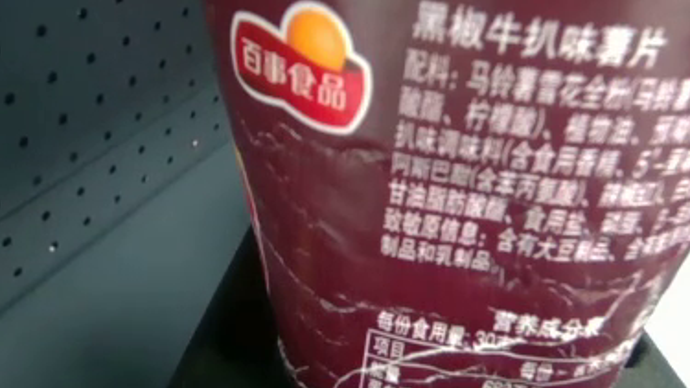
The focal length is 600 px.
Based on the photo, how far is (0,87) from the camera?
27.9cm

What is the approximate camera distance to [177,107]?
41.7cm

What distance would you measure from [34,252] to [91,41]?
0.395 ft

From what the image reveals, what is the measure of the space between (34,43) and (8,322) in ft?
0.494

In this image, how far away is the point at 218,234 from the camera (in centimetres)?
41.0

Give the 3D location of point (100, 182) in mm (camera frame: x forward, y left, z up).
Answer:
(370, 147, 7)

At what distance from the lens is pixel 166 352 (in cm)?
33.1

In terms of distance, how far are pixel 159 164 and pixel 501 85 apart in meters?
0.404

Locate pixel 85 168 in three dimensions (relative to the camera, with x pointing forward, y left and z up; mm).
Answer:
(353, 149, 15)

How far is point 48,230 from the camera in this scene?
34.2 cm

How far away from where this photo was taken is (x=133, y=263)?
1.232ft

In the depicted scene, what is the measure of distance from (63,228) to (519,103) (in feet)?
1.173

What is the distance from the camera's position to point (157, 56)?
37.9 centimetres

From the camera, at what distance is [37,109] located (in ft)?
1.002

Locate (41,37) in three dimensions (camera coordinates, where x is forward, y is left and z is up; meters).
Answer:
(0.292, 0.144, 0.074)

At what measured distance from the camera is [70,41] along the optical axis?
1.016 feet
